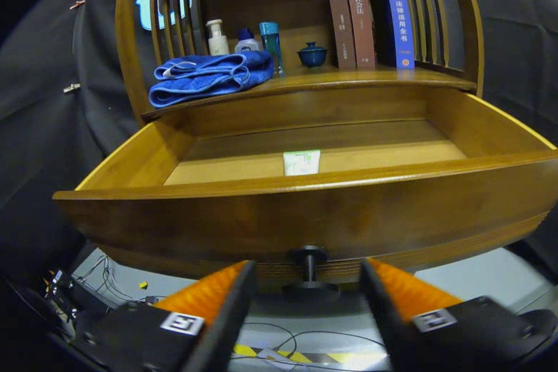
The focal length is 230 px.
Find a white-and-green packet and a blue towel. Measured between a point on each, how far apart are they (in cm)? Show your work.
White-and-green packet: at (301, 162), depth: about 31.2 cm
Blue towel: at (207, 78), depth: about 28.3 cm
Gap in the image plane: about 19.2 cm
Depth gap = 31.2 - 28.3 = 2.9 cm
Distance = sqrt(gap in the image plane^2 + depth gap^2) = sqrt(19.2^2 + 2.9^2) = 19.4 cm
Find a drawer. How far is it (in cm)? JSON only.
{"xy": [317, 209], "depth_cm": 11.6}
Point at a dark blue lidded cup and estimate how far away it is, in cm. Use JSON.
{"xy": [312, 54], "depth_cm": 44.4}
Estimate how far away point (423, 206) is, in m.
0.12
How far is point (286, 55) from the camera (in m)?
0.55
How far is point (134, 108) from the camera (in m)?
0.28
